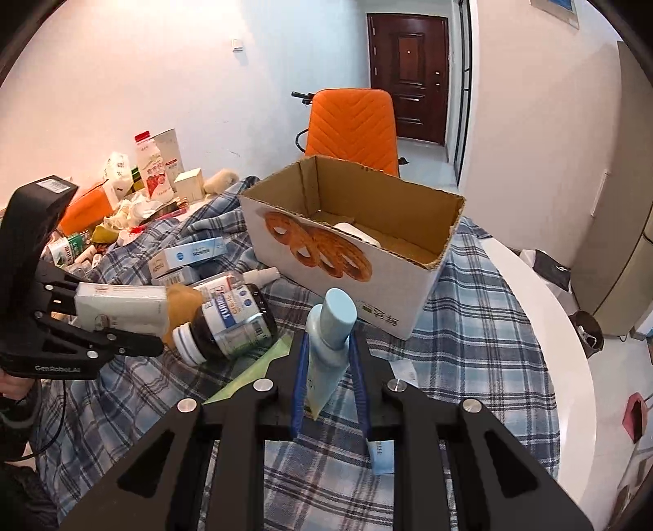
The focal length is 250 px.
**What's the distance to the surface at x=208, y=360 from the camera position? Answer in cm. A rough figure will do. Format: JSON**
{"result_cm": 19}

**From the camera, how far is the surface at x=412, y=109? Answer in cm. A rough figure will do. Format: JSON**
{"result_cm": 305}

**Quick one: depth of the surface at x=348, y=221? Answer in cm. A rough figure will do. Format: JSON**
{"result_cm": 34}

